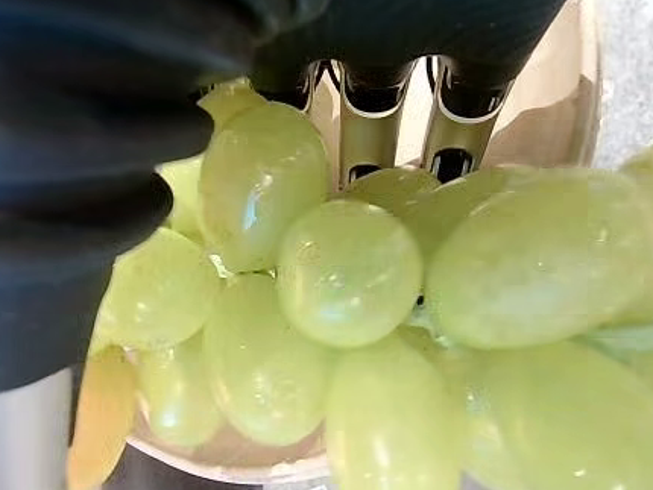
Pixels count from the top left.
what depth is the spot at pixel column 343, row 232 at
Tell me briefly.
3.0 inches.
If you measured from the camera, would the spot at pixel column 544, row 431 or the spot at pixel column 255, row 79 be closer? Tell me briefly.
The nearer one is the spot at pixel column 544, row 431.
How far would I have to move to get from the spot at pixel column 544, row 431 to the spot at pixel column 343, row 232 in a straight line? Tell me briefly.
Roughly 1.7 inches in a straight line.
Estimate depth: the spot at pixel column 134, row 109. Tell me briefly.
Roughly 2.1 inches.
